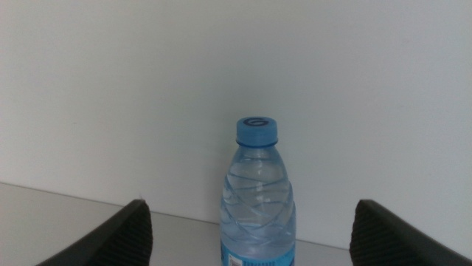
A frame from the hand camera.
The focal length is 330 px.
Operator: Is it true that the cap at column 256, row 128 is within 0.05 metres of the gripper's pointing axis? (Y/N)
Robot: Y
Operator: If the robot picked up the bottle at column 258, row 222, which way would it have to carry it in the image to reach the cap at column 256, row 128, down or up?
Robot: up
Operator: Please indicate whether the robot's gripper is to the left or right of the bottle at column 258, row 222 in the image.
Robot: left
